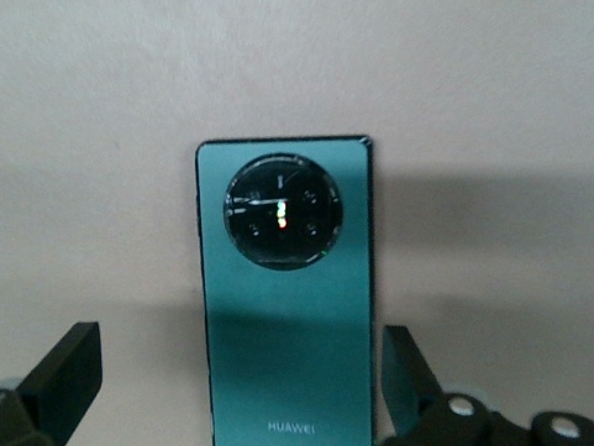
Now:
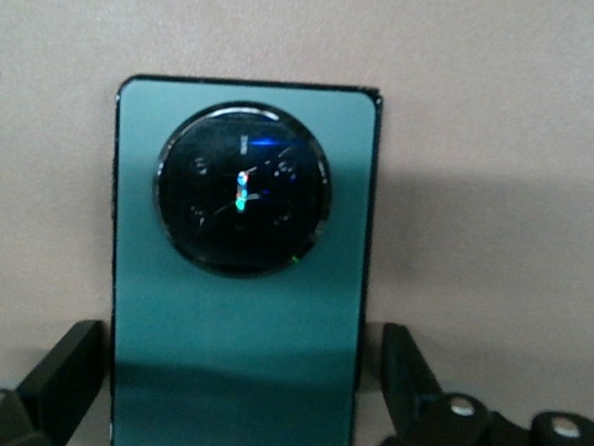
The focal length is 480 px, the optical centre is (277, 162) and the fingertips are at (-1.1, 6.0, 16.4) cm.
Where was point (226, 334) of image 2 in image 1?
[280, 309]
